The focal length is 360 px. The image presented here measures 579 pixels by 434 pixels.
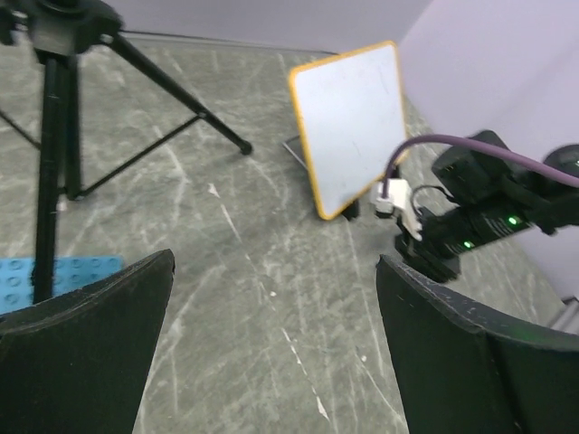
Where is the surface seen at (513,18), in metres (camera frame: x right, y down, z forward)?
(0.452, -0.403, 0.703)

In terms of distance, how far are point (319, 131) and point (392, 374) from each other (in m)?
0.333

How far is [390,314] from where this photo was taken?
127 millimetres

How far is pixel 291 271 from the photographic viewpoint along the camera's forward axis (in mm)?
469

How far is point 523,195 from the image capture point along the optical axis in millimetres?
358

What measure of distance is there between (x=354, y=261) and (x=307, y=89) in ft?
0.821

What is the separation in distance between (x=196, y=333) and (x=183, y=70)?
42.3 cm

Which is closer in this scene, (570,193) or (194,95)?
(570,193)

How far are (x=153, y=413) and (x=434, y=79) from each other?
884 mm

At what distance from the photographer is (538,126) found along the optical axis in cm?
70.9

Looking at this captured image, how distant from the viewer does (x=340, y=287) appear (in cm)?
48.9

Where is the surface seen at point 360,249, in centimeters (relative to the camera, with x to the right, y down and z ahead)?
(11.0, 4.6, 54.2)

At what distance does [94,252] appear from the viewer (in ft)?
1.228

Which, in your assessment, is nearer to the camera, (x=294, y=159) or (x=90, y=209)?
(x=90, y=209)

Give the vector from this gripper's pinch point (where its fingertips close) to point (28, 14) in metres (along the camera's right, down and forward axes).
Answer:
(-0.143, -0.135, 0.052)

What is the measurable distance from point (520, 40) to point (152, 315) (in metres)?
0.866

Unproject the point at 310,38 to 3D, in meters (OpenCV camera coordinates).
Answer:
(0.049, -0.396, 0.770)

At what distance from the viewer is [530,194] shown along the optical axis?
1.157 feet

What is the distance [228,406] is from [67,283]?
0.197 metres

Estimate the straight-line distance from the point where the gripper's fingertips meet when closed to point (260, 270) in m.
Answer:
0.305

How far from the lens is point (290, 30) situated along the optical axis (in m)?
0.726

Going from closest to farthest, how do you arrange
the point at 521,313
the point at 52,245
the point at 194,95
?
1. the point at 52,245
2. the point at 194,95
3. the point at 521,313

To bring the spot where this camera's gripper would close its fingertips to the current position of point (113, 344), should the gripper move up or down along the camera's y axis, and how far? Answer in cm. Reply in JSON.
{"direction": "down", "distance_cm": 1.8}

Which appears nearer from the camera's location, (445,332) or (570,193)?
(445,332)

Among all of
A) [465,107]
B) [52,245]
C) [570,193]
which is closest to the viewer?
[52,245]

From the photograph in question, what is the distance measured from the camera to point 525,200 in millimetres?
359

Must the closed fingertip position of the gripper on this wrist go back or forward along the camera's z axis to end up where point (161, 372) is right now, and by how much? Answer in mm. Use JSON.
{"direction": "forward", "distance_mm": 195}
